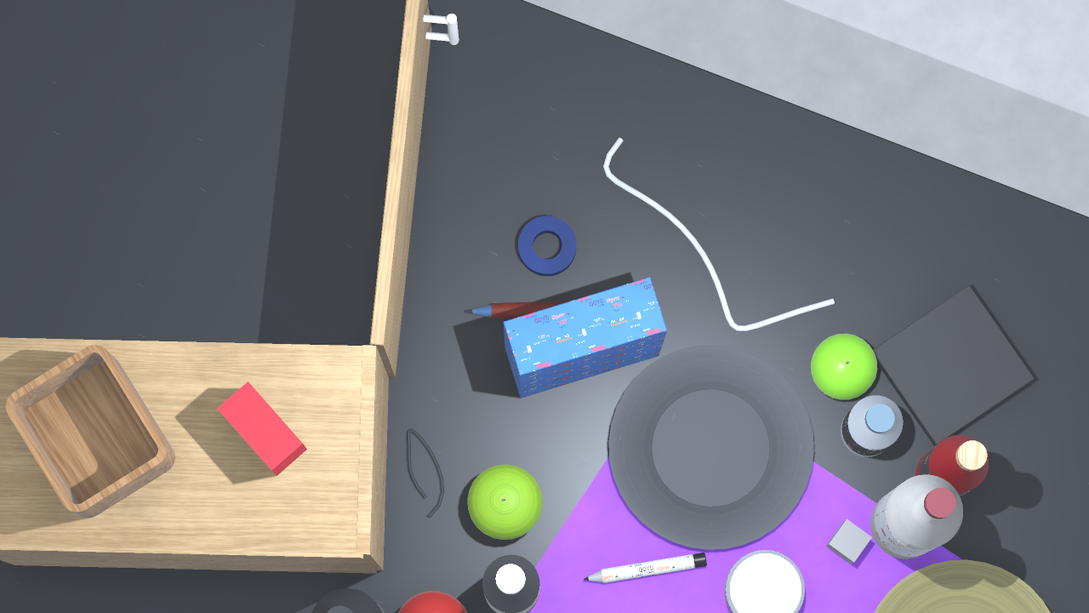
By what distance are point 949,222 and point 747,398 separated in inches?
11.77

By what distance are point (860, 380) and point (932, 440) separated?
0.368 feet

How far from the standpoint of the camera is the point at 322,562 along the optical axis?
10.566 feet

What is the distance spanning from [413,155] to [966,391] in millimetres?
655

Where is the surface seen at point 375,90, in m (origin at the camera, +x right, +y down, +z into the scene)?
(-0.188, -0.240, 3.482)

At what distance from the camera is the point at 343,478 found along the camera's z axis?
3139 mm

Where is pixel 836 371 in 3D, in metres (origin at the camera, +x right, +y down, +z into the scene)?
(0.315, 0.070, 3.375)

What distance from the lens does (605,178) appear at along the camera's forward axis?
346.9 cm

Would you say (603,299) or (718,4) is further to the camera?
(718,4)

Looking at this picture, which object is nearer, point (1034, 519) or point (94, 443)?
point (94, 443)

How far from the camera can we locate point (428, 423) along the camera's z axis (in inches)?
135.07

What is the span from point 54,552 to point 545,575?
1.820 ft

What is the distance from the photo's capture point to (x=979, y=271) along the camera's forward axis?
3.457 m

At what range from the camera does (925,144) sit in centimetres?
425.4

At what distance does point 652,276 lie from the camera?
345.4 cm

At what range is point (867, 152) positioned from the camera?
3.475m

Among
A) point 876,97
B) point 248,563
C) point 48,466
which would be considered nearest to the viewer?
point 48,466
